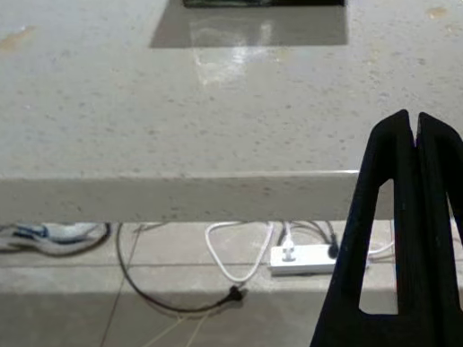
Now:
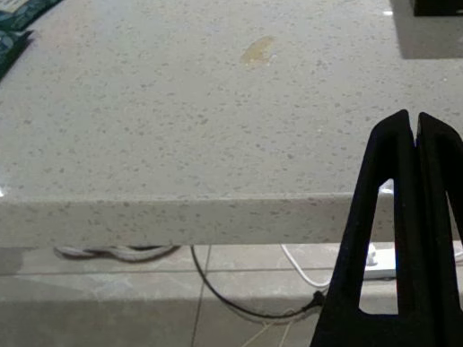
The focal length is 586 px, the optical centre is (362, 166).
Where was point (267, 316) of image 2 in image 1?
[182, 311]
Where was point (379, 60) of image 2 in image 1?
[125, 49]
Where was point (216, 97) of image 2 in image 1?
out of view
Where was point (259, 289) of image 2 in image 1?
[178, 283]
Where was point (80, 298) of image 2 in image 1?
[0, 290]
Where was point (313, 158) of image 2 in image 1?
[6, 141]
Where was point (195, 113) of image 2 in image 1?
out of view
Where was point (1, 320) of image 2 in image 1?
out of view
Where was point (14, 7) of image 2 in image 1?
out of view
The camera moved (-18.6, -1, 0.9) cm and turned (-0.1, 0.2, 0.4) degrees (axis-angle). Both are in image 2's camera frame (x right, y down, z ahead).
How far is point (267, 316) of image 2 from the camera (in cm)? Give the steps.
In image 1: (182, 311)
Lens distortion: small
With the camera's turn undone = (182, 311) rotated by (0.1, -0.2, -0.4) degrees = (181, 311)
Disparity in x = 181 − 267 = -86 px
Pixels from centre = 181 − 362 = -181 px
Depth = (focal length × move right − pixels from centre × move ahead) / disparity = (586 × (-18.6) − (-181) × 0.9) / (-86) = (-10899.6 − (-162.9)) / (-86) = -10736.7 / (-86) = 124.8 cm
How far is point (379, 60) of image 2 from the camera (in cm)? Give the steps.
In image 1: (125, 49)
Lens distortion: small
With the camera's turn undone = (125, 49) rotated by (0.1, -0.2, -0.4) degrees = (122, 49)
Disparity in x = 122 − 379 = -257 px
Pixels from centre = 122 − 362 = -240 px
Depth = (focal length × move right − pixels from centre × move ahead) / disparity = (586 × (-18.6) − (-240) × 0.9) / (-257) = (-10899.6 − (-216)) / (-257) = -10683.6 / (-257) = 41.6 cm
